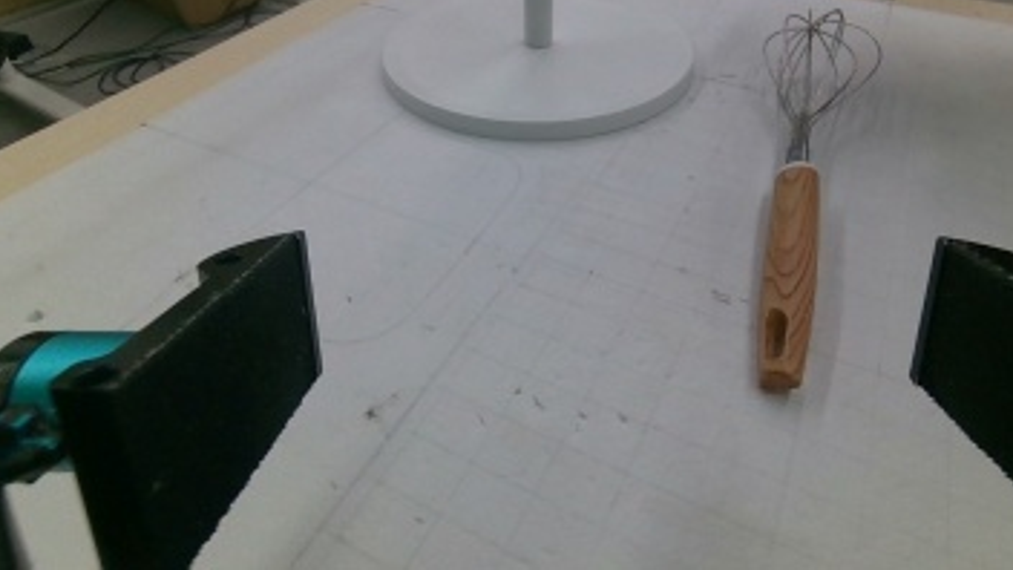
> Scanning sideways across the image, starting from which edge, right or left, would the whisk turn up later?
left
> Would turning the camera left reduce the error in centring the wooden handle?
no
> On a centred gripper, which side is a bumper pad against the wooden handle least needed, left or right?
left
